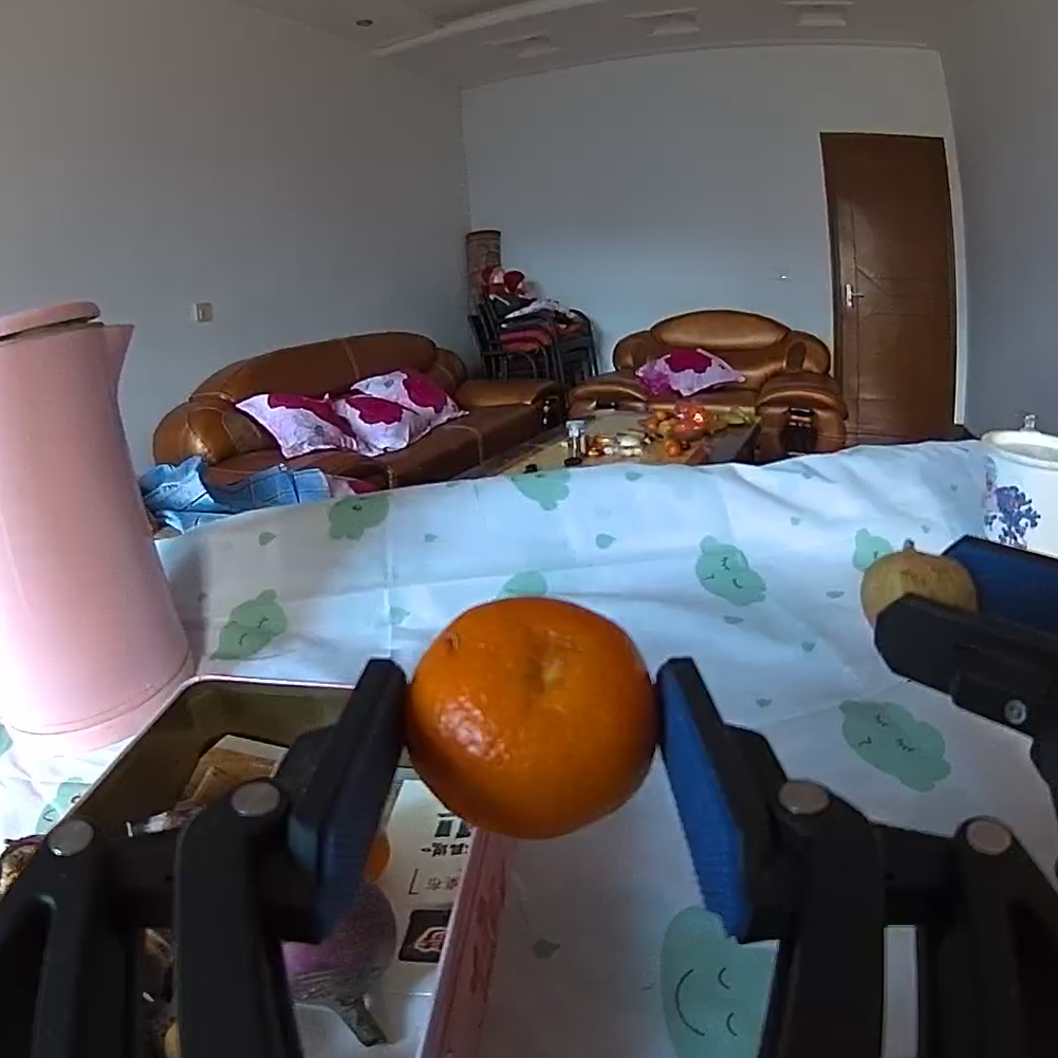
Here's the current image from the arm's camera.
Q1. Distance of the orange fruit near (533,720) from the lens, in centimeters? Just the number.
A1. 10.0

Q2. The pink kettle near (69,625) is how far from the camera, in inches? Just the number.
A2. 10.5

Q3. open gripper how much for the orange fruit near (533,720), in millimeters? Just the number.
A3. 43

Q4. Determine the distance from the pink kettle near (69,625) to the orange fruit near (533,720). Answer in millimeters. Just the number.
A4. 291

